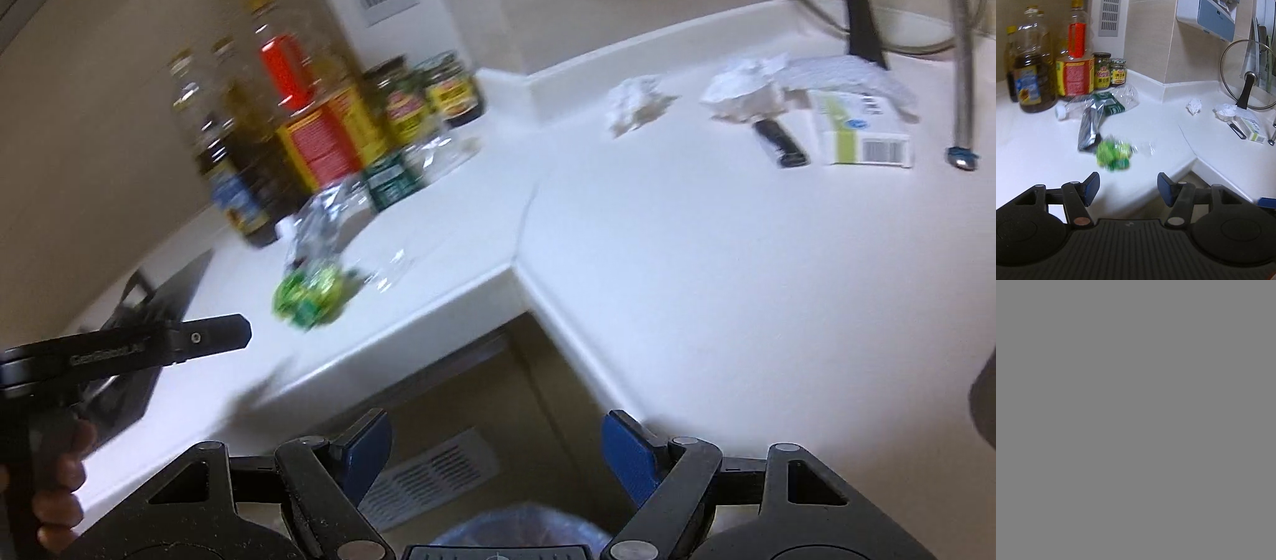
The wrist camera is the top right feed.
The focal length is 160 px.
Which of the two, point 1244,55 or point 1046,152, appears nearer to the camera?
point 1046,152

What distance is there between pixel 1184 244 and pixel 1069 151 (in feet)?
0.861

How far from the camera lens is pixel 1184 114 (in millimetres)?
446

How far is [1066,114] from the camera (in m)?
0.366

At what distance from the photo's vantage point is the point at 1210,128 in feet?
1.313

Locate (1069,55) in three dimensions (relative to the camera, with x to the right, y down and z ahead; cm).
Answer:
(-17.1, -21.7, 34.7)

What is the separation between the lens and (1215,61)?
0.591 m

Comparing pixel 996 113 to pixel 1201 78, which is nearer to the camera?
pixel 996 113

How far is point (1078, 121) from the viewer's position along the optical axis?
354 mm

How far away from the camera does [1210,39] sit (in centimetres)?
48.7

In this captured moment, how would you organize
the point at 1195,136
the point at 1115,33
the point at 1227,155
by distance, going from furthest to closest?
1. the point at 1115,33
2. the point at 1195,136
3. the point at 1227,155

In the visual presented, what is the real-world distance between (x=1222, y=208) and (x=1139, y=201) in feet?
0.561

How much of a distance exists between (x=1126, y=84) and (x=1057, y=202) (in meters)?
0.553

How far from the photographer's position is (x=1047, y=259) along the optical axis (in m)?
0.036

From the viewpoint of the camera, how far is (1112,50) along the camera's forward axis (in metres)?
0.530

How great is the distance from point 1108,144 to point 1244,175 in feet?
0.901

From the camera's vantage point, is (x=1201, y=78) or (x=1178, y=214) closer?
(x=1178, y=214)

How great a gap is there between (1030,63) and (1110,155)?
294mm

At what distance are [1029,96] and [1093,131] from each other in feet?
0.717

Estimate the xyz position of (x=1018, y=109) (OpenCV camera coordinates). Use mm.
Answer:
(-336, -85, 365)

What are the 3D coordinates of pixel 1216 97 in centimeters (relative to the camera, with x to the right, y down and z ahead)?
(36.5, -18.8, 64.3)

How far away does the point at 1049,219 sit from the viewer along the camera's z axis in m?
0.056

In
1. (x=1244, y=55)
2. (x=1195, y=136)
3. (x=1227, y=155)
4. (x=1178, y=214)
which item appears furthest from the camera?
(x=1244, y=55)
